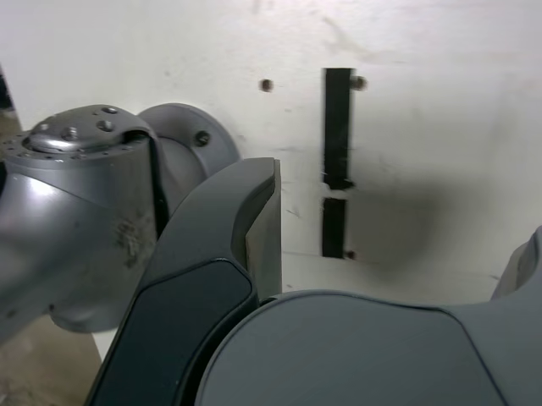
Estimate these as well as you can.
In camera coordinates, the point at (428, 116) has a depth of 8.4 inches.
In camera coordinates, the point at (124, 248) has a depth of 7.4 inches.
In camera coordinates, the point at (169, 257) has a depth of 3.1 inches.
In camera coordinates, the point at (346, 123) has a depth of 9.0 inches.
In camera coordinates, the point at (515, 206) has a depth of 8.7 inches.
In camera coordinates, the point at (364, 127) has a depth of 8.9 inches.
